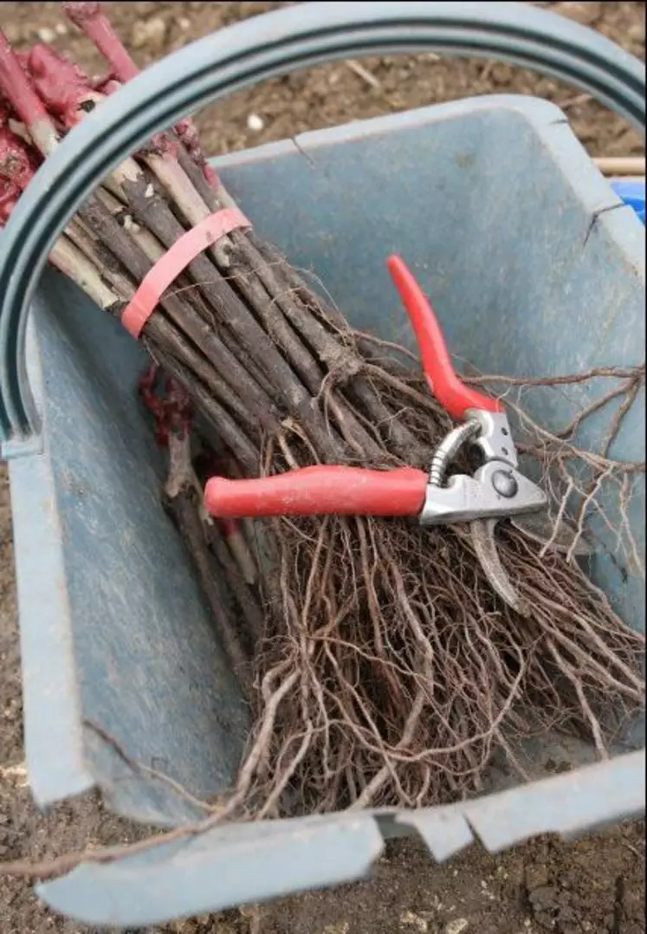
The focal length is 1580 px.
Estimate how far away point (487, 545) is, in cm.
84.4
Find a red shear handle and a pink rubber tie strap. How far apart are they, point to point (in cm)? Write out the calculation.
Red shear handle: pixel (320, 494), depth ≈ 81.4 cm
Pink rubber tie strap: pixel (178, 264), depth ≈ 87.5 cm
Difference in the image plane ≈ 14.9 cm
Depth difference = 87.5 - 81.4 = 6.1 cm
Distance = √(difference in the image plane² + depth difference²) = √(14.9² + 6.1²) = 16.1 cm
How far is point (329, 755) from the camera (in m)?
0.821
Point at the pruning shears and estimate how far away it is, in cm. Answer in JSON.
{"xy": [411, 482], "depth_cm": 82.2}
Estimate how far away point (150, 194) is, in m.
0.885
